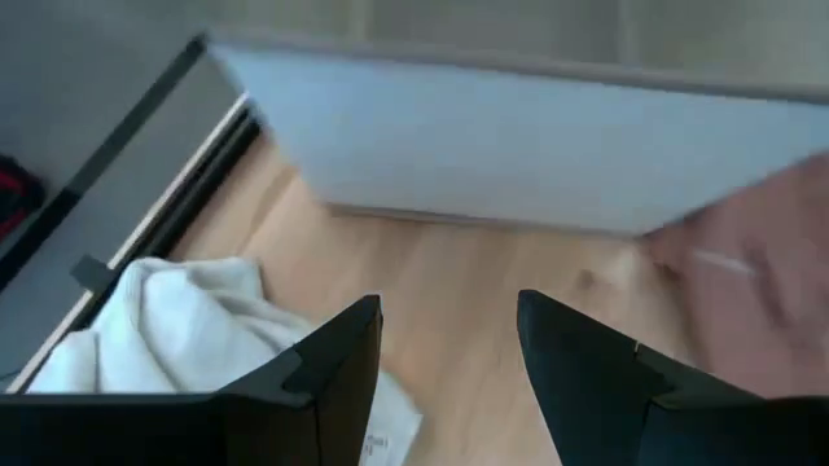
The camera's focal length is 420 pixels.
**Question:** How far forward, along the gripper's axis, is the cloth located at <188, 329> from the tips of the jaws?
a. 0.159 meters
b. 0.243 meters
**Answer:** a.

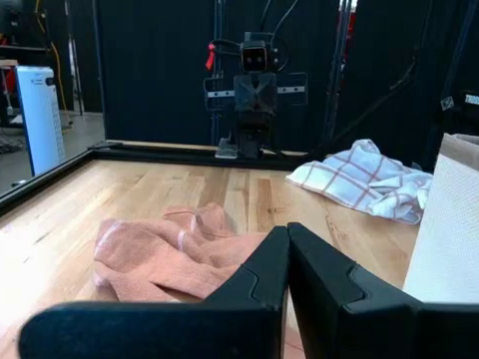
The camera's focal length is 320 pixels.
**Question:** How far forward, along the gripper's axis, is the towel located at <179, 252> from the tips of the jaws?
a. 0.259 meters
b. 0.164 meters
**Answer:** a.

